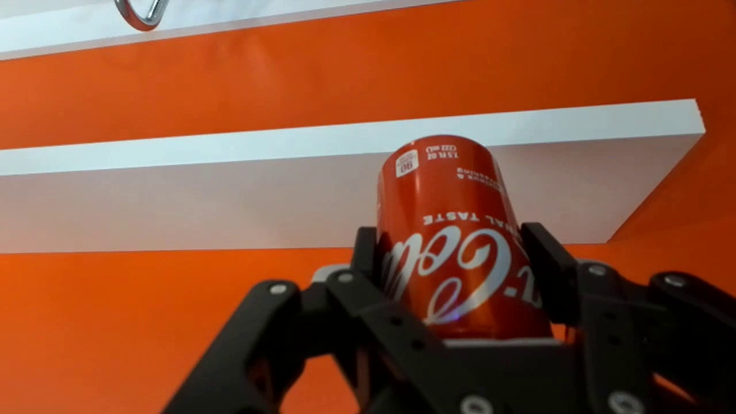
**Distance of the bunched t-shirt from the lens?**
not in the image

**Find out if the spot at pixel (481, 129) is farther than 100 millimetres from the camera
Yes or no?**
yes

